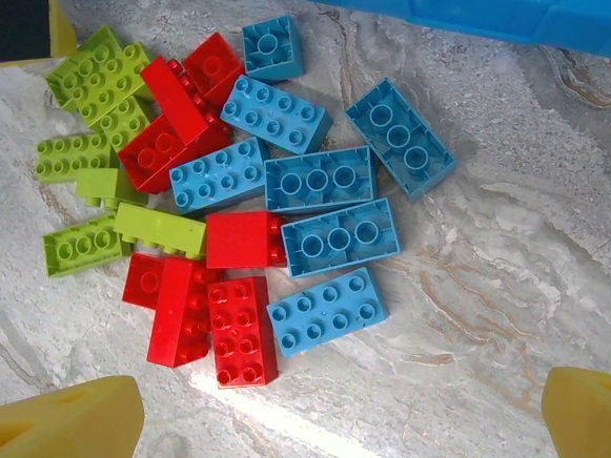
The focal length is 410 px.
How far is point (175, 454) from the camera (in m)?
0.266
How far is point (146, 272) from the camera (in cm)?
25.8
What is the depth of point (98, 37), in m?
0.297
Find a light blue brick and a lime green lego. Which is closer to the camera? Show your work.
Light blue brick: at (401, 138), depth ≈ 23.6 cm
Lime green lego: at (87, 245), depth ≈ 29.0 cm
Comparison: 23.6 < 29.0
Closer: light blue brick
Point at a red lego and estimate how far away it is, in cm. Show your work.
Pixel: (244, 345)
Opposite edges: (235, 280), (248, 385)
Span in the image = √((248 − 235)² + (385 − 280)²) = 106 px
True span ≈ 6.1 cm
Depth = focal length × true span ÷ span in the image = 410 × 6.1 ÷ 106 = 23.6 cm
